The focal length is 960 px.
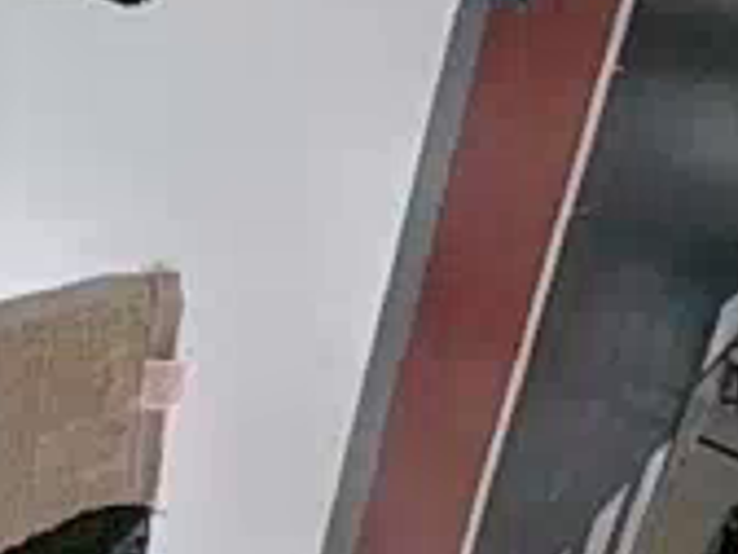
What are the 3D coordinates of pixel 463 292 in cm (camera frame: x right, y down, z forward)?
(28.5, 4.5, 278.9)

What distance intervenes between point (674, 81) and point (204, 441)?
3.564 metres

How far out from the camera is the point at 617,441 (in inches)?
209.56

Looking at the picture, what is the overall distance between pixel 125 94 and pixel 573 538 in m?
5.178

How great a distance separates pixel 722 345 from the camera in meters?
7.348

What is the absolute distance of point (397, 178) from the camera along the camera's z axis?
0.595 metres

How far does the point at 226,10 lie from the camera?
0.434m

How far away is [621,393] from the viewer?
4.962m

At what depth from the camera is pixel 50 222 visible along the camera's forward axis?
1.332 feet

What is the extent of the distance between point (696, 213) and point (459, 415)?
7.920ft

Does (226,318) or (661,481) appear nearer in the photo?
(226,318)

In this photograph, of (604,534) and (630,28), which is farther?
(604,534)

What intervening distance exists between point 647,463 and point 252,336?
634.3 cm

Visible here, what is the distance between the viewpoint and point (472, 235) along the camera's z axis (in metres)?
2.679

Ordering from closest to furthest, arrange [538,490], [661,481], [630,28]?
[630,28] < [538,490] < [661,481]

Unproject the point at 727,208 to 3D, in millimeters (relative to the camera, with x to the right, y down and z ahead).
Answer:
(2171, -412, 5504)

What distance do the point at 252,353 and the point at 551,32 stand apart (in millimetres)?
2259

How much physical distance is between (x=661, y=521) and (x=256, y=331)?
7.697 meters

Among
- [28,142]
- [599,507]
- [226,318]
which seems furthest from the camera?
[599,507]

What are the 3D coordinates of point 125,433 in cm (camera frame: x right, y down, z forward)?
(-11.1, 7.3, 47.4)

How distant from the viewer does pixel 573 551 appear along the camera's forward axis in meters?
5.322

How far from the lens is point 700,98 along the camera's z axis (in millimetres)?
4108

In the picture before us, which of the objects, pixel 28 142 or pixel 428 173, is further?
pixel 428 173
